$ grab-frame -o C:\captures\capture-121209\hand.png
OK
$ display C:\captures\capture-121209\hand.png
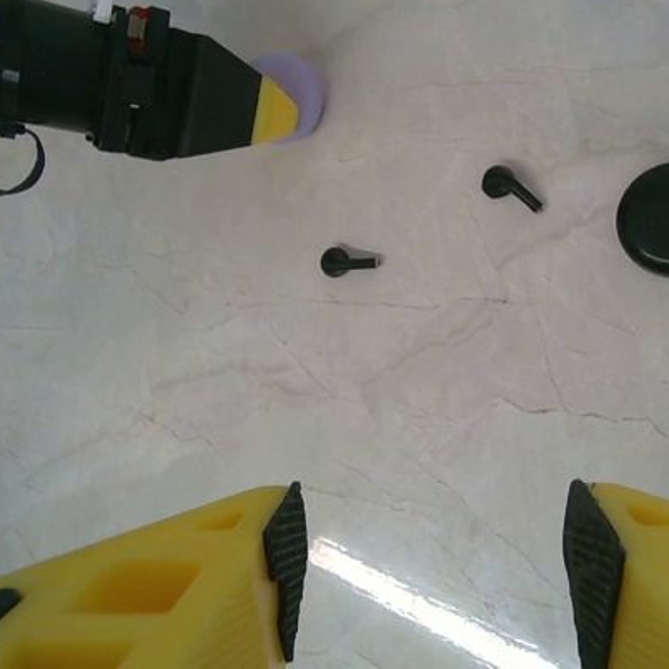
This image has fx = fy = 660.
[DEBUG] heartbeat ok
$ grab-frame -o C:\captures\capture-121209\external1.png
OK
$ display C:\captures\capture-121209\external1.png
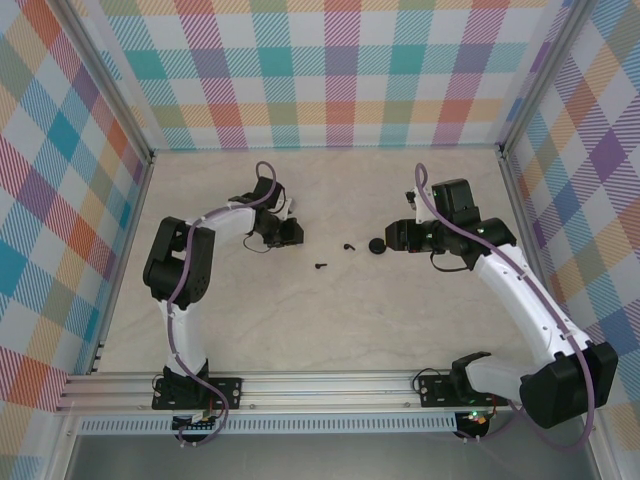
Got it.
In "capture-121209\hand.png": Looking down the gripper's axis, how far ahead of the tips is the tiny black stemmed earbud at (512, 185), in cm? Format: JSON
{"estimate_cm": 22.9}
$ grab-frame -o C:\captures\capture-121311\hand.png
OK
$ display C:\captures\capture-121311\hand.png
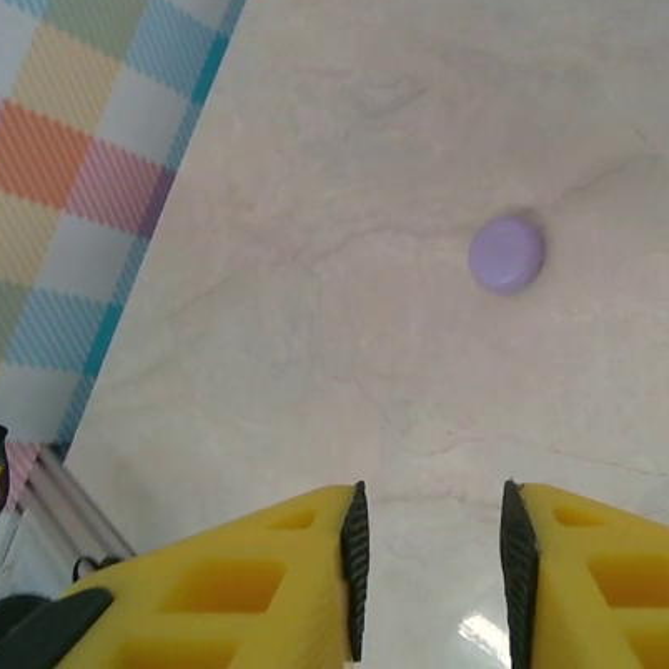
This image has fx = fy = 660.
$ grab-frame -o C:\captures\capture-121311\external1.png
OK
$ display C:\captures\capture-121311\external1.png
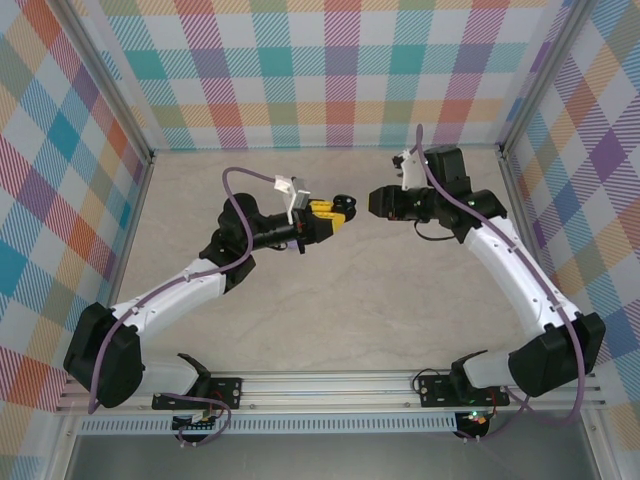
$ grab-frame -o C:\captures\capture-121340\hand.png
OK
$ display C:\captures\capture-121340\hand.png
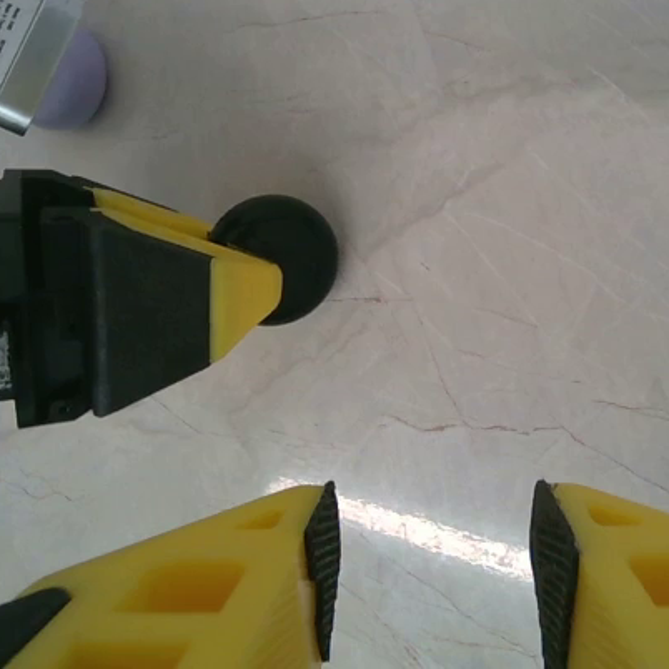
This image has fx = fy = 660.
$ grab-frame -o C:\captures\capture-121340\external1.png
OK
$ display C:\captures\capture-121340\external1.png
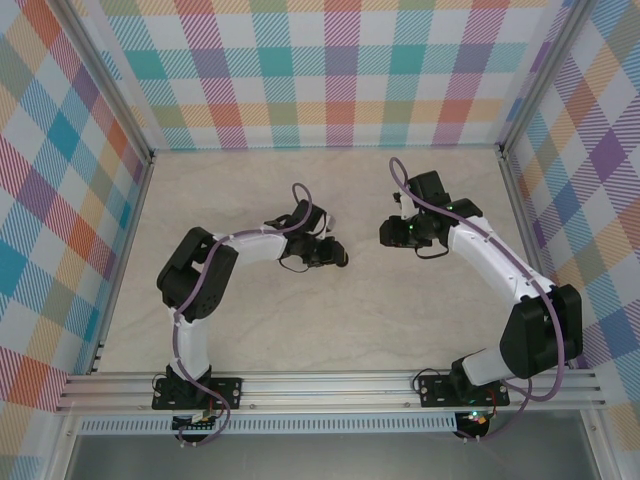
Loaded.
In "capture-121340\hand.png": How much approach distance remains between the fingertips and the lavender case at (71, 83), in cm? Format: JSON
{"estimate_cm": 21.9}
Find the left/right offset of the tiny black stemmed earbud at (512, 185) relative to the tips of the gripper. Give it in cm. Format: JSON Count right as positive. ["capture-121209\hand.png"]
{"right_cm": 3.9}
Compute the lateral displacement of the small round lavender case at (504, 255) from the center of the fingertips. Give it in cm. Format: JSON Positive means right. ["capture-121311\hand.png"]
{"right_cm": 4.8}
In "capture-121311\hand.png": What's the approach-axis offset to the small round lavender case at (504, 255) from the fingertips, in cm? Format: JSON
{"estimate_cm": 30.4}
